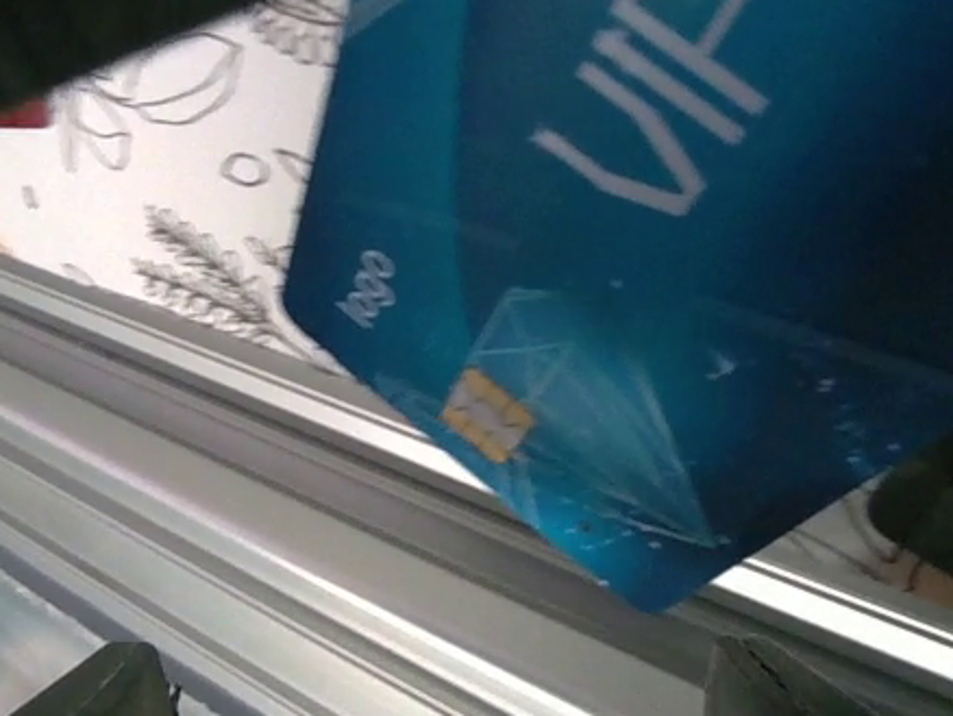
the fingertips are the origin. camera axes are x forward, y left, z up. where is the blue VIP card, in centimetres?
(-3.5, -1.9, 4.5)
